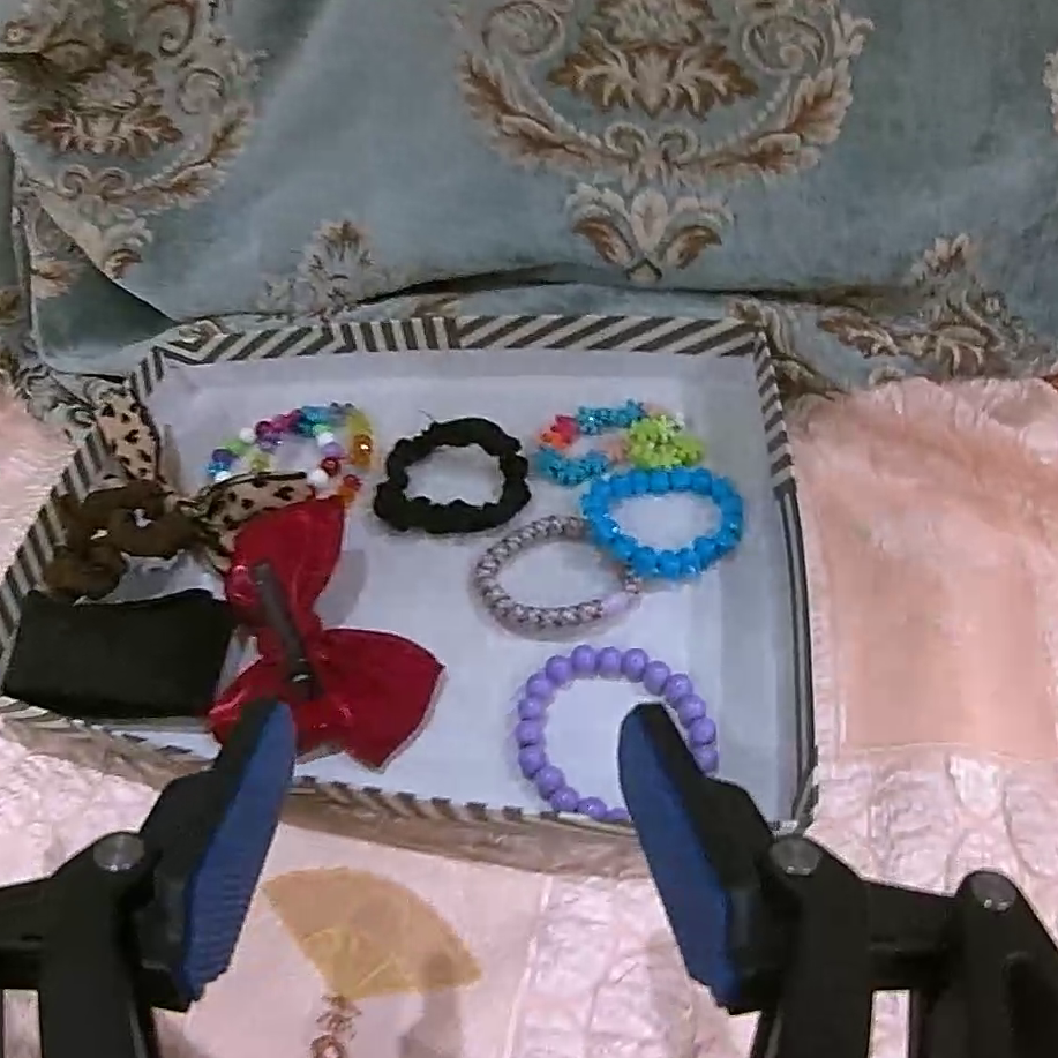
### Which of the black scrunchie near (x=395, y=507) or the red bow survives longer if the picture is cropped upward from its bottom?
The black scrunchie.

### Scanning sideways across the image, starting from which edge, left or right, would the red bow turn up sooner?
Left.

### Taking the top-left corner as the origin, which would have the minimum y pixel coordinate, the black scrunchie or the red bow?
The black scrunchie.

